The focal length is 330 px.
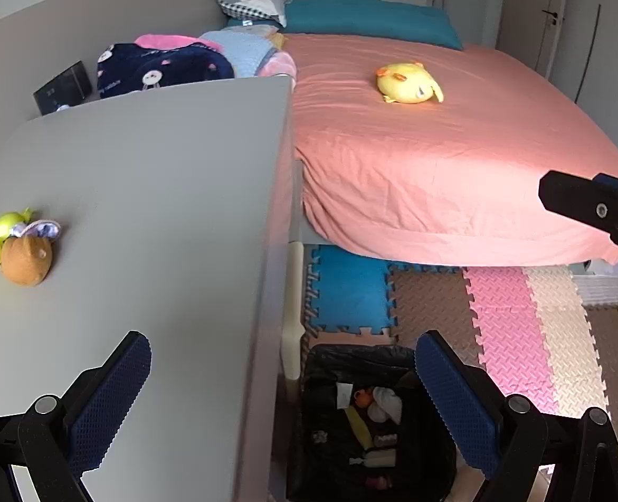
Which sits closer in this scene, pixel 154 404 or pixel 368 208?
pixel 154 404

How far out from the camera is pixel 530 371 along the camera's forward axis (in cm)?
82.9

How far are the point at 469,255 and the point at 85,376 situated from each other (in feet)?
3.690

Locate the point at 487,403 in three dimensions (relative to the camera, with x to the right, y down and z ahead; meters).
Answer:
(0.046, 0.038, 0.068)

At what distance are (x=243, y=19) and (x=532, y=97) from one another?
156.6 centimetres

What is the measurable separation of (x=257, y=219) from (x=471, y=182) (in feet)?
2.606

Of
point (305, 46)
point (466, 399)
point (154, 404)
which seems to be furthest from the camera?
point (305, 46)

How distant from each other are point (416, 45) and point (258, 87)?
164.1 centimetres

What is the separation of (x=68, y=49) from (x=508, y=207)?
1230mm

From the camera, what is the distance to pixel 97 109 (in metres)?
0.359

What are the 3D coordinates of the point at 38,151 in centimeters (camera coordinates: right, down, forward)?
(-34.9, -13.3, 30.0)

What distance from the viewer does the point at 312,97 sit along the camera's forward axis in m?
0.940

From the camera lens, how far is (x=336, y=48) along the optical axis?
1.341 m

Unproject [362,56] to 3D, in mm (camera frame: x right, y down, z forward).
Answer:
(257, -872, 1269)

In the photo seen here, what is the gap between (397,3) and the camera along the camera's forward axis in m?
1.556

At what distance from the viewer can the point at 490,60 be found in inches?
58.47

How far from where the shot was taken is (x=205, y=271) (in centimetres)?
18.4

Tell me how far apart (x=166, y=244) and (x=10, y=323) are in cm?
13.4

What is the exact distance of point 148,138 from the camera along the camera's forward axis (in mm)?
287

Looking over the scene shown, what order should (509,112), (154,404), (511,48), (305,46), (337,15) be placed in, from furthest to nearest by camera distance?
(511,48) > (337,15) > (305,46) > (509,112) > (154,404)

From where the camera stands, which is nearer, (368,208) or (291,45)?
(368,208)

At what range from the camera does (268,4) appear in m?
1.402

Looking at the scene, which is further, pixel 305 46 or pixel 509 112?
pixel 305 46
